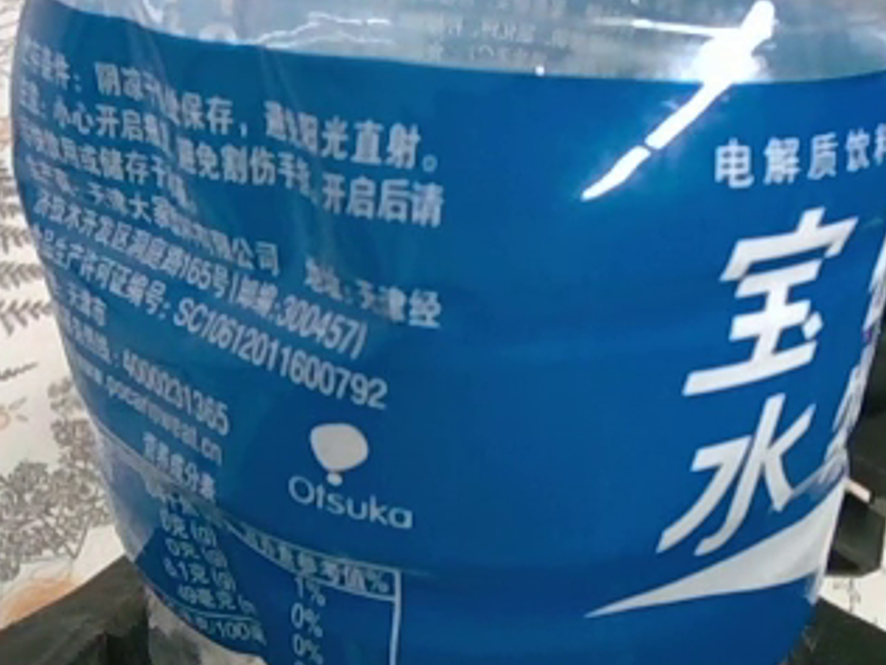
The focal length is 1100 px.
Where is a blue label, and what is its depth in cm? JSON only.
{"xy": [472, 366], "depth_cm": 5.9}
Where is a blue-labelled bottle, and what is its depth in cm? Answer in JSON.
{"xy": [472, 77], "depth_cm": 5.5}
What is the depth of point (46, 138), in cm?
6.9
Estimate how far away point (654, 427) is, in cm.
6.2
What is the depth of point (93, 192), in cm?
6.7
